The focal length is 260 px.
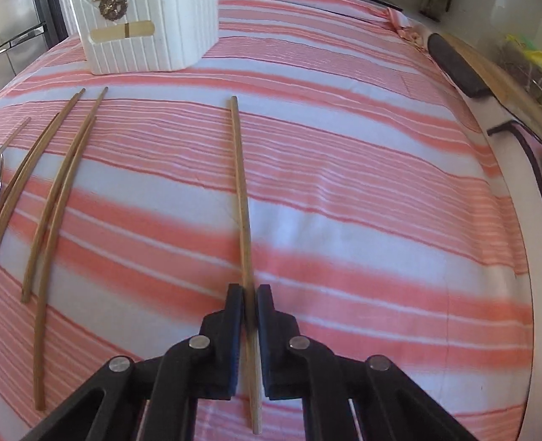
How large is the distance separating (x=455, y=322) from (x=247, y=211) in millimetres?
151

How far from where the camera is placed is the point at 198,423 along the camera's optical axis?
0.292ft

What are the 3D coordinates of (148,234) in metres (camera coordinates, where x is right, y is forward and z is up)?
(-0.070, 0.137, -0.008)

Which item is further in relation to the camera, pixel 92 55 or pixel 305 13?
pixel 305 13

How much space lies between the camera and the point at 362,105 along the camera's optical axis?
0.732 feet

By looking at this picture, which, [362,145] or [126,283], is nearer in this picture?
[126,283]

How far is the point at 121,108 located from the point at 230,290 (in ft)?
0.664

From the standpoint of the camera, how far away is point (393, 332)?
12.1cm

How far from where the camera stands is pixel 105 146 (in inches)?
6.70

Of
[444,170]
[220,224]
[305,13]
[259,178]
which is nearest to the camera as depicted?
[220,224]

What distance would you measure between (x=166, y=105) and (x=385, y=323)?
23.3 cm

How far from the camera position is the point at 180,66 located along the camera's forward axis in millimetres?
237

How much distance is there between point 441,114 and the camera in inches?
9.00

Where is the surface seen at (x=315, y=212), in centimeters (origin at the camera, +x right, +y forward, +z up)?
(2.7, 15.6, 0.5)

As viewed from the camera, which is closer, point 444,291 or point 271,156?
point 444,291

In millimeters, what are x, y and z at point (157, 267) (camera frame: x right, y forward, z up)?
(-60, 128, -25)

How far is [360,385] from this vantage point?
0.061 meters

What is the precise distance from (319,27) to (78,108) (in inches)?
15.66

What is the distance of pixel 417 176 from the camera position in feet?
0.597

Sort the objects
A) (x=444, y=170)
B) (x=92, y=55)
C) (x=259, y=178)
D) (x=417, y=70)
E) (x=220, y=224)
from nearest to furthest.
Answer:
(x=220, y=224), (x=259, y=178), (x=444, y=170), (x=92, y=55), (x=417, y=70)

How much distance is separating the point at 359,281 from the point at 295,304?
0.039 m

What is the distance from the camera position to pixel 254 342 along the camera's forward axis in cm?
11.2

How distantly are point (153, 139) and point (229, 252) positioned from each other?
11.2 cm
